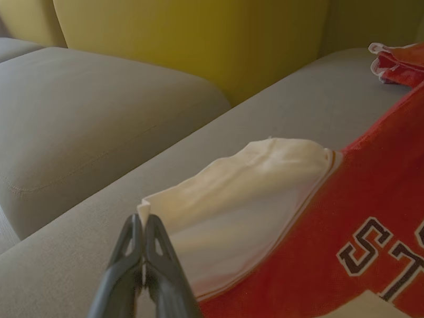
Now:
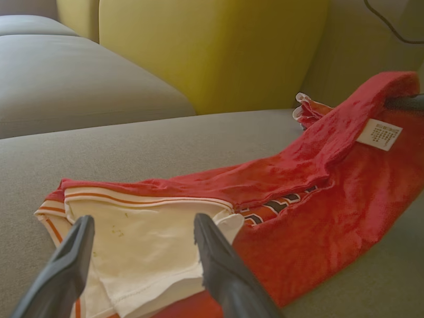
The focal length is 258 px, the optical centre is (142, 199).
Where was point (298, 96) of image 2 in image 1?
[372, 47]
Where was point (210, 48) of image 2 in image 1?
[222, 17]
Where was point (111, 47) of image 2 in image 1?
[86, 48]
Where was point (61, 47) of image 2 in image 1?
[40, 68]
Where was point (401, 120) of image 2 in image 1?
out of view
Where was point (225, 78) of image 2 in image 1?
[249, 45]
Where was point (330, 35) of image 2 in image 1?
out of view
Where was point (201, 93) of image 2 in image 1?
[222, 70]
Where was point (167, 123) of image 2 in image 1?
[240, 130]
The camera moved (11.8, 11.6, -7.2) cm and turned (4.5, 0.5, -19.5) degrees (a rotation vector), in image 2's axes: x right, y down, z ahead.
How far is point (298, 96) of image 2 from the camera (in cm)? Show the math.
Match in image 1: (372, 47)
Lens distortion: too large to triangulate
Depth ≈ 46.5 cm
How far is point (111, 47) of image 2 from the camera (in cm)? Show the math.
Match in image 1: (86, 48)
Lens distortion: small
With the camera's turn undone = (86, 48) rotated by (-4.5, -0.5, 19.5) degrees = (134, 64)
Shift in x = 134 - 111 = 23 px
Pixels from centre = 134 - 142 = -8 px
Depth = (focal length × move right - pixels from centre × move ahead) / shift = (258 × 11.8 - (-8) × (-7.2)) / 23 = (3044.4 - 57.6) / 23 = 2986.8 / 23 = 129.9 cm
